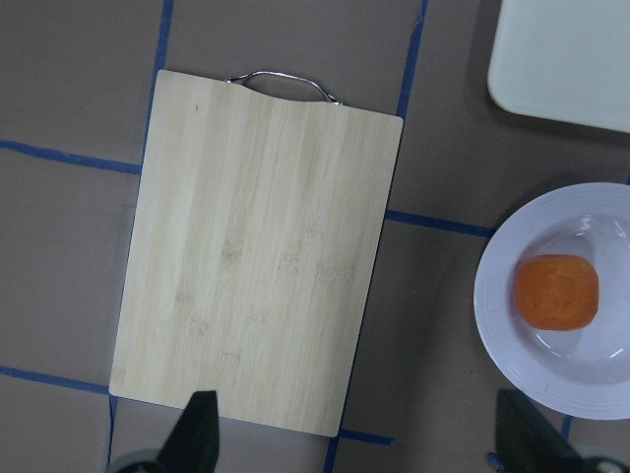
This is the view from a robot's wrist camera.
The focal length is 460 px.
Prompt: What's the depth of point column 415, row 440 in this frame?
Response: 49.1 cm

Prompt: What's the camera's distance to point column 365, row 432?
Response: 49.0 cm

Prompt: How far away from the viewer does point column 228, row 283 sit?
Response: 46.6 cm

Prompt: Find the real distance, not the image one, between point column 14, row 180 and point column 365, row 432.
Response: 45.0 cm

Prompt: What's the camera depth reading for point column 14, row 180?
Response: 46.3 cm

Prompt: what is distance of point column 240, row 175 to the camera
Response: 45.4 cm

Prompt: Tell me the distance from the viewpoint to point column 592, row 80.
Response: 44.4 cm

Prompt: What's the distance to point column 507, row 201 from the camera position?
Response: 46.3 cm

